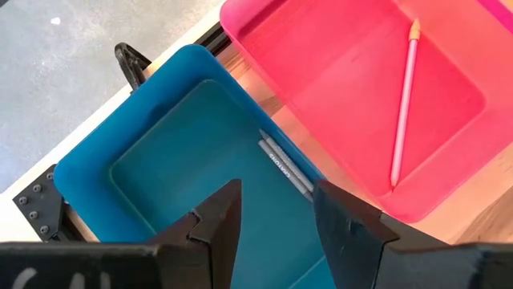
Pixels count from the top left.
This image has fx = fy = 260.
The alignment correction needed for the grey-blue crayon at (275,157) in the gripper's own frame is 8 millimeters to the right and 52 millimeters down.
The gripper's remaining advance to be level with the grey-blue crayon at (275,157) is 165 millimeters.
